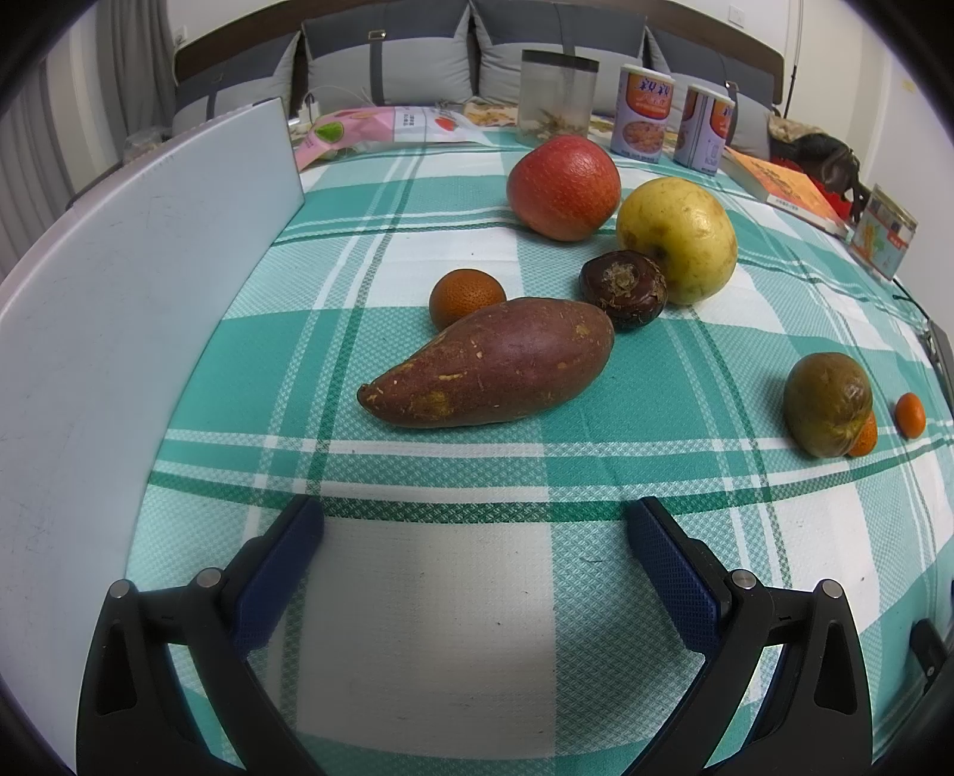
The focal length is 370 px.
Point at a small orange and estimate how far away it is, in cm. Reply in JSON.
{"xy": [462, 292], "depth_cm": 13.6}
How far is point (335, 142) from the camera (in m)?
0.308
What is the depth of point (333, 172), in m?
0.302
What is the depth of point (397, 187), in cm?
26.3
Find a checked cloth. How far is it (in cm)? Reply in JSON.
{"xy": [471, 621], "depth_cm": 9.2}
